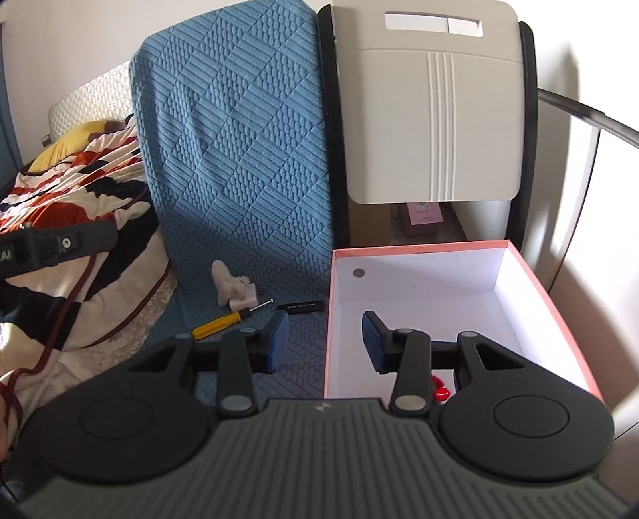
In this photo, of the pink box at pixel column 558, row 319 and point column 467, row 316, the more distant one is point column 467, row 316.
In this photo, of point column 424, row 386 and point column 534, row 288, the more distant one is point column 534, row 288.
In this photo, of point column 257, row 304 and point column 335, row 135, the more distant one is point column 257, row 304.
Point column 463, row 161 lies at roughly 41.2 cm from the camera.
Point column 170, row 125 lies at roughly 43.8 cm from the camera.
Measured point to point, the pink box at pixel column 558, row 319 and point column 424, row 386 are 36.8 cm apart.
